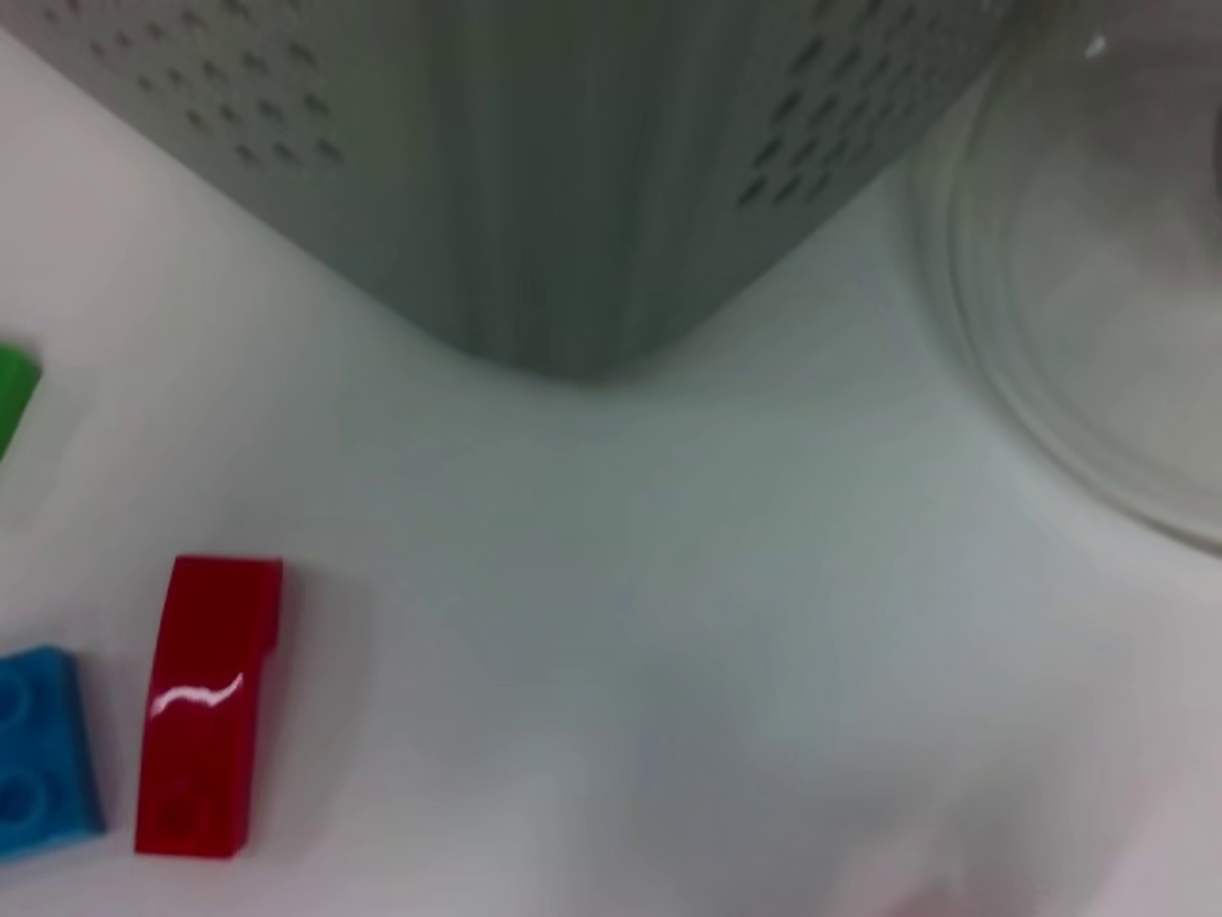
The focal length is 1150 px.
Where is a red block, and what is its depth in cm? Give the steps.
Location: (222, 602)
Endpoints: (184, 855), (228, 560)
Size in the image = √((228 − 184)² + (855 − 560)²) = 298 px
Physical size ≈ 4.6 cm
Distance = focal length × physical size ÷ size in the image = 1150 × 4.6 ÷ 298 = 17.8 cm
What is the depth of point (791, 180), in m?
0.175
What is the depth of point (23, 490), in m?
0.206
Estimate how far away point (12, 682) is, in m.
0.186
